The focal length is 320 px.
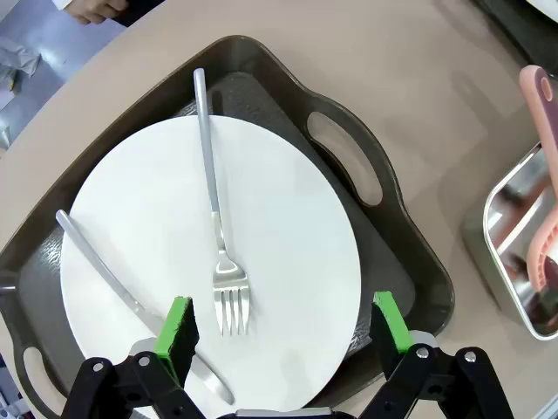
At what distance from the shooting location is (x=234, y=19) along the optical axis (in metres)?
0.27

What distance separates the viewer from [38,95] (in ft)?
4.26

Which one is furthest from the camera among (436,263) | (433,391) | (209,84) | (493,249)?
(209,84)

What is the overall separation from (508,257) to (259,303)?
21.1 cm

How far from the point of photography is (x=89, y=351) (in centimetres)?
22.9

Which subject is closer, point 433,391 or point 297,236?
point 433,391

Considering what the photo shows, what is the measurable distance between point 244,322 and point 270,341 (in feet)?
0.08

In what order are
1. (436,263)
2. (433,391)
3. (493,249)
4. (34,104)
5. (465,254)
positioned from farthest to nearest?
(34,104), (465,254), (436,263), (493,249), (433,391)

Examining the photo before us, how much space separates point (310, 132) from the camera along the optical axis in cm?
24.9

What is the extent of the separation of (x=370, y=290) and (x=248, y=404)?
13.0 centimetres

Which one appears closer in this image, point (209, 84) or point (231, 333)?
point (231, 333)

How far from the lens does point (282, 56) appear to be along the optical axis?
260mm

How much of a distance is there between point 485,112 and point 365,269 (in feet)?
0.59

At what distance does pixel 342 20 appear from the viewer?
257 mm

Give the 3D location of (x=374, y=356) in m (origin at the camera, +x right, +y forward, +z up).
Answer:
(0.072, 0.213, -0.106)

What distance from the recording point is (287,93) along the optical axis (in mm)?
240

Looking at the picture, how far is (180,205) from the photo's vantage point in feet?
0.79

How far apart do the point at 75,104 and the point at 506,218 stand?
0.44 meters

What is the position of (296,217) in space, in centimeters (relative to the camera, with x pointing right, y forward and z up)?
(1.3, 22.4, -0.2)

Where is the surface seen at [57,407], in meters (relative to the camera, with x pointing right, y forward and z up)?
(-0.241, 0.239, -0.211)

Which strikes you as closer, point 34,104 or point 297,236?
point 297,236

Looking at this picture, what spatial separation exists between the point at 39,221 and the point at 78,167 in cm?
7.7

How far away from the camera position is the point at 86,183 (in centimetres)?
24.5
